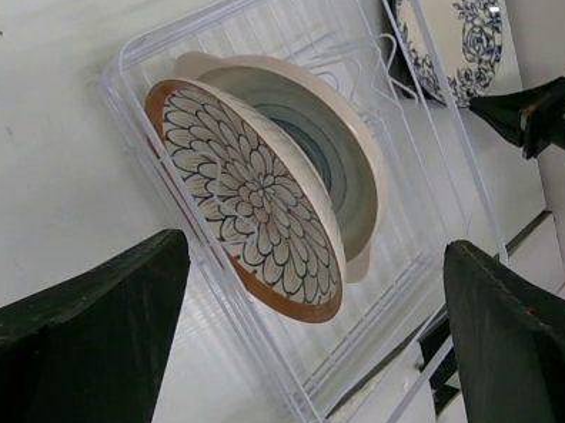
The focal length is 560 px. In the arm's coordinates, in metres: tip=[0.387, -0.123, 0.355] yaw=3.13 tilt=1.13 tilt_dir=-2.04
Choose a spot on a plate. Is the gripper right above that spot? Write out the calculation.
Plate: at (254, 185)
Where the gripper would land: (5, 228)
Gap right in the image ≈ 0.142 m
Gap up in the image ≈ 0.033 m
Image right, in the arm's axes = (cos(yaw), sin(yaw)) = (cos(3.13), sin(3.13)) = (-1.000, 0.012)
Image up, in the arm's axes = (-sin(yaw), cos(yaw)) = (-0.012, -1.000)
Move = gap right × image right + gap up × image up = 0.142 × (-1.000, 0.012) + 0.033 × (-0.012, -1.000) = (-0.142, -0.031) m
Goal = tip + move = (0.387, -0.123) + (-0.142, -0.031) = (0.245, -0.154) m
Distance to move = √((-0.142)² + (-0.031)²) = 0.145 m
Lined up (within 0.02 m)? 0.145 ≥ 0.02, so no
